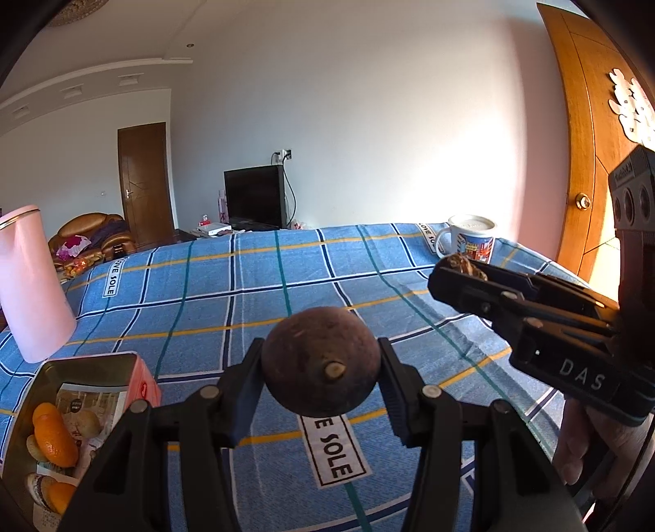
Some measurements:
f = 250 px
> Is the camera more than 80 cm away from point (276,205)?
A) No
B) Yes
B)
> depth of point (194,178)
A) 1083.5 cm
B) 555.0 cm
C) 284.3 cm
D) 145.6 cm
C)
> What distance is point (445,127) from the camera at?
A) 90.1 cm
B) 27.2 cm
C) 49.5 cm
A)
